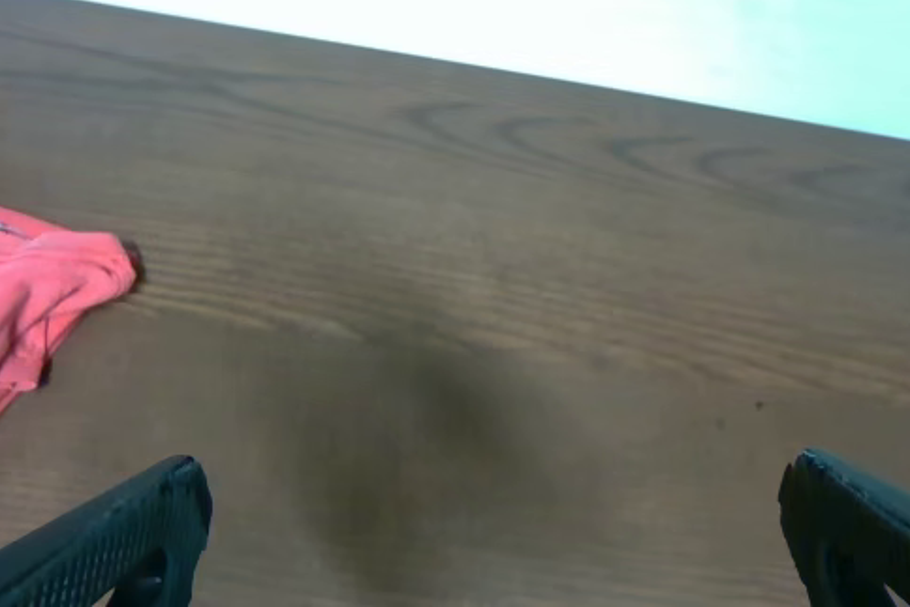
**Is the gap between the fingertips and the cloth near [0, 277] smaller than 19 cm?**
no

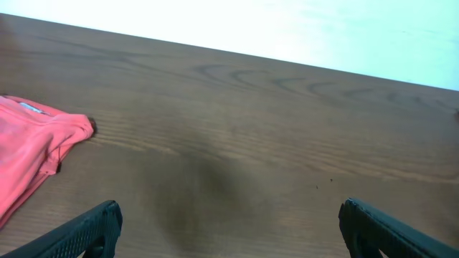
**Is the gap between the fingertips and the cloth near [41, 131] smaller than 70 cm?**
yes

